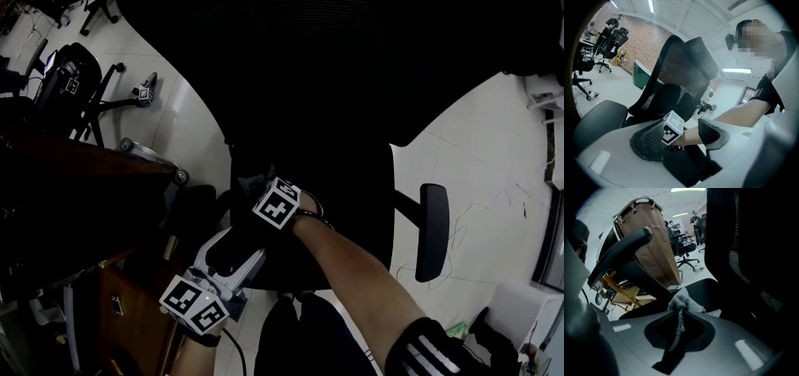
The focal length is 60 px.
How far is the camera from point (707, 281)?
0.187 m

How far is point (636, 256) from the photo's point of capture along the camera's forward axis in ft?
1.196

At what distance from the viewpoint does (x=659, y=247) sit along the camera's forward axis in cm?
36.7

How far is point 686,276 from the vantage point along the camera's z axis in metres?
1.096

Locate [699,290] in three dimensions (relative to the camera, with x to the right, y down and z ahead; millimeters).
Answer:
(56, 26, 168)

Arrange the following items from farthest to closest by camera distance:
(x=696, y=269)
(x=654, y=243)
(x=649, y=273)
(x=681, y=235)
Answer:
1. (x=696, y=269)
2. (x=681, y=235)
3. (x=649, y=273)
4. (x=654, y=243)

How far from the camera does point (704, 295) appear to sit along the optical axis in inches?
6.12

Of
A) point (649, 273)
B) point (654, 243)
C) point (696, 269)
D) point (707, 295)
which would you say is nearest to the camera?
point (707, 295)

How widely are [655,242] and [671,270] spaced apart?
268 mm

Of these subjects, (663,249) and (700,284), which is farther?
(663,249)

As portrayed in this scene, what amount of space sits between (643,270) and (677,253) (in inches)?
35.87

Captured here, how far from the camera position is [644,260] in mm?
416

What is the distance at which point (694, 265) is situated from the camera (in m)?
1.317

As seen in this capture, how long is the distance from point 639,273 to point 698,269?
42.91 inches

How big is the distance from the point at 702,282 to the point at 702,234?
191.6 centimetres

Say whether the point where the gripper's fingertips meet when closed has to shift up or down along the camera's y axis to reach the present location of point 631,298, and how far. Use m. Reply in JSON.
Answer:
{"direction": "down", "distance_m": 0.063}

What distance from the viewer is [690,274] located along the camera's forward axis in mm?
1107

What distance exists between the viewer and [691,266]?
1.154 metres

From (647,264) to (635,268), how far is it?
1.319 feet

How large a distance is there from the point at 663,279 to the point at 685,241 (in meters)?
0.737

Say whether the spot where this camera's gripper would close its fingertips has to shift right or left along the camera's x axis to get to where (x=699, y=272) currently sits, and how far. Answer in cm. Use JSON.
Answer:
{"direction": "right", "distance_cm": 36.6}

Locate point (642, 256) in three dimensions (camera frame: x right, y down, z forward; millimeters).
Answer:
(-331, -223, 391)

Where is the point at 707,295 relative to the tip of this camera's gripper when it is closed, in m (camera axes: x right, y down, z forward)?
(0.082, -0.016, 0.048)

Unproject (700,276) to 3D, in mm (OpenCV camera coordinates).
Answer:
(348, -120, 1013)

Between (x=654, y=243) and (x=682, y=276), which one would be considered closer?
(x=654, y=243)

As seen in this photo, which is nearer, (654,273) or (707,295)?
(707,295)

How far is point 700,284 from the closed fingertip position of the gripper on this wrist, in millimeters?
112
